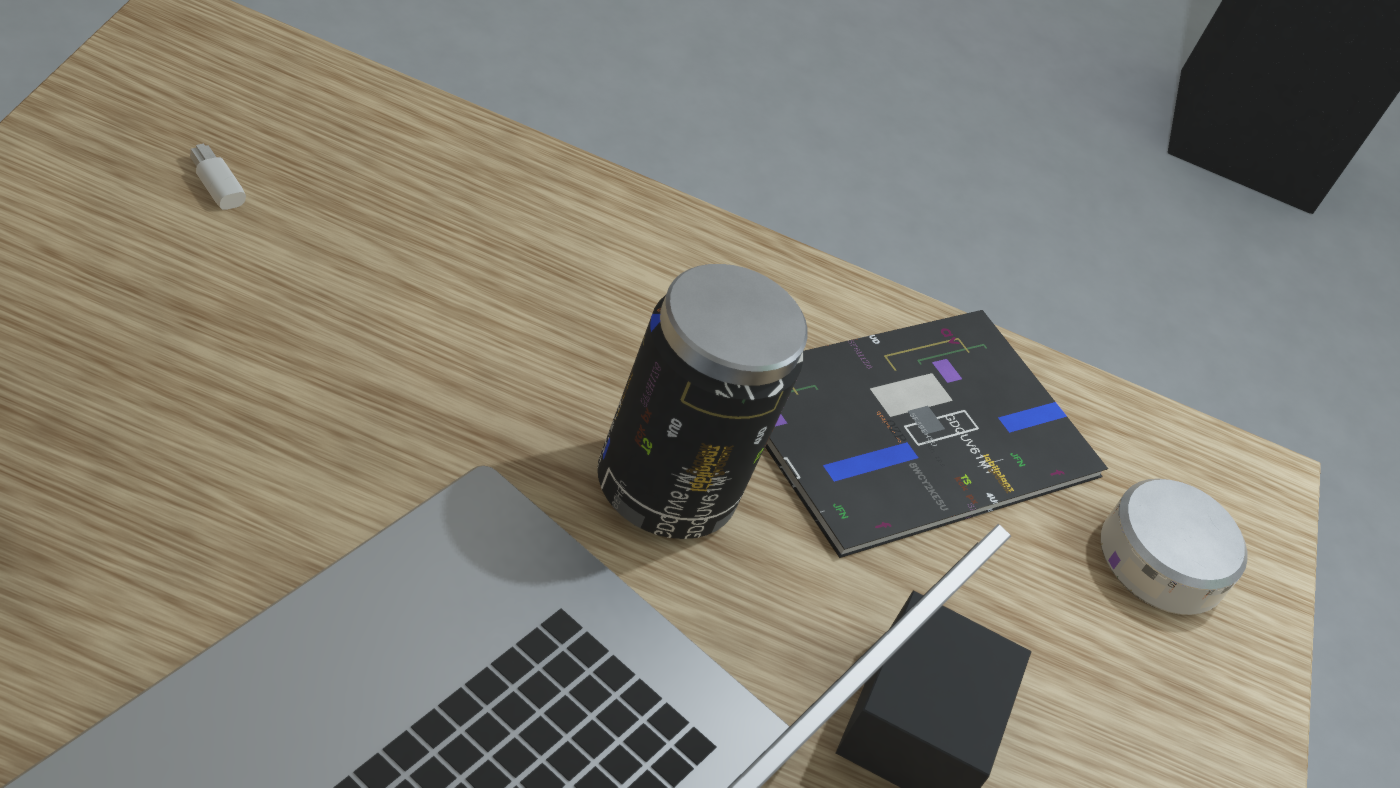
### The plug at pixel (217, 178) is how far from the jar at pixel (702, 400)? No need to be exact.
36 cm

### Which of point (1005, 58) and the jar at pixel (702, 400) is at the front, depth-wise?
the jar at pixel (702, 400)

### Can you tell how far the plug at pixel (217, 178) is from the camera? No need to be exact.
108 cm

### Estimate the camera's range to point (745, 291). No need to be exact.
94 cm

